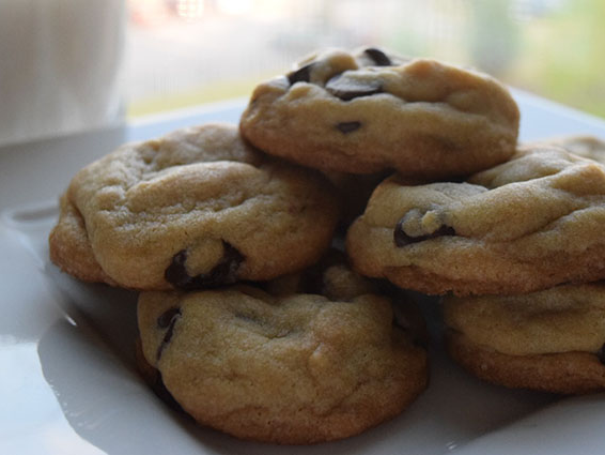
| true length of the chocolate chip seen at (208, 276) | 18 mm |
